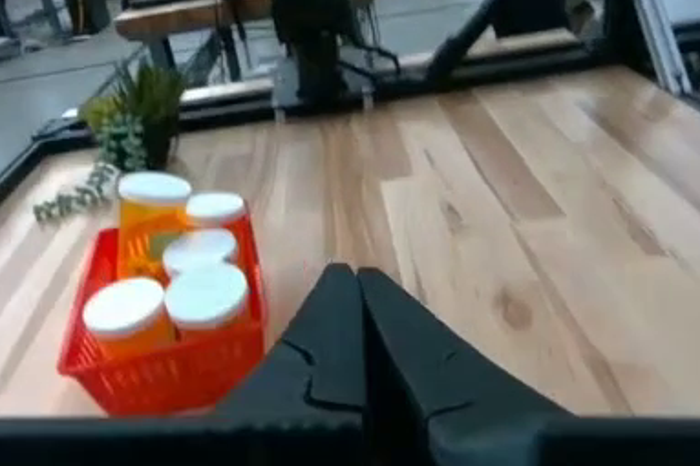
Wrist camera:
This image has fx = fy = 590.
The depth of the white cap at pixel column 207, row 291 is 31.9 centimeters.
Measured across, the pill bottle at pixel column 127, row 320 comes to 4.0 centimeters.
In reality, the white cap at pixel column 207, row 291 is 4.4 centimeters wide.
